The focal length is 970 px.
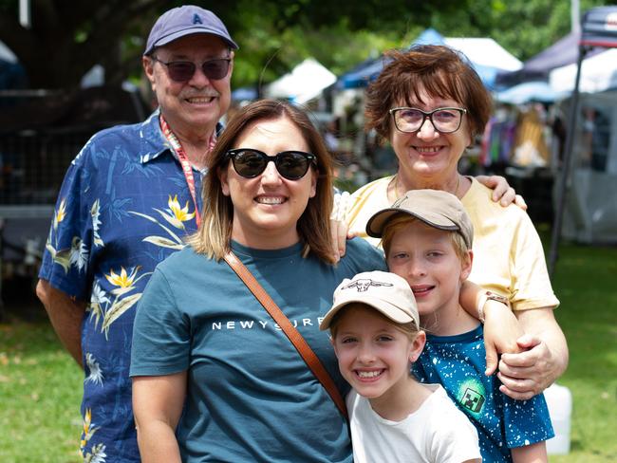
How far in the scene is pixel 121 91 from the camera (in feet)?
34.9

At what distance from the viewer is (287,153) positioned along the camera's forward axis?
266 centimetres

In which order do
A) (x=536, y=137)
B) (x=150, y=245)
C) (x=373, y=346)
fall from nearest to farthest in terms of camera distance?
(x=373, y=346)
(x=150, y=245)
(x=536, y=137)

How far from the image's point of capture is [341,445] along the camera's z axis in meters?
2.63

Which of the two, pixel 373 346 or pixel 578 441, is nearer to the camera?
pixel 373 346

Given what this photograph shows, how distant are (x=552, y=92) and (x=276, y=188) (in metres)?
20.8

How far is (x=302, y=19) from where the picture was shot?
51.1ft

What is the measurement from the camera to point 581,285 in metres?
14.0

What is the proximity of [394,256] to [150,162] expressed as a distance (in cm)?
108

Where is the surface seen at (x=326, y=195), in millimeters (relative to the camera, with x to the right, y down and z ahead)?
(53, -107, 2904)

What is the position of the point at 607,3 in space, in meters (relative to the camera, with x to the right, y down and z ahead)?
(6.27, -4.78, 20.30)

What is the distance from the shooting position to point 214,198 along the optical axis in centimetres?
281

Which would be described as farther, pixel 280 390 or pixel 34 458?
pixel 34 458

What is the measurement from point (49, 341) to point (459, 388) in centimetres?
815

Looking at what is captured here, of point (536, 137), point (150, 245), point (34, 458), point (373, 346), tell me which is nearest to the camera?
point (373, 346)

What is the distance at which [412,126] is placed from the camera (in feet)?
10.1

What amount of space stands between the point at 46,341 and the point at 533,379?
8.26 metres

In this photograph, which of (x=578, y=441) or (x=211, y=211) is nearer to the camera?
(x=211, y=211)

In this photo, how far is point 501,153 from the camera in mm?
24562

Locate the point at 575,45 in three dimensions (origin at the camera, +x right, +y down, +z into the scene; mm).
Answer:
(3896, -2720, 14133)

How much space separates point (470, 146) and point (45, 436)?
491 centimetres

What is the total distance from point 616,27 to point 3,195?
6497mm

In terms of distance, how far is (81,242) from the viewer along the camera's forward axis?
3471 millimetres
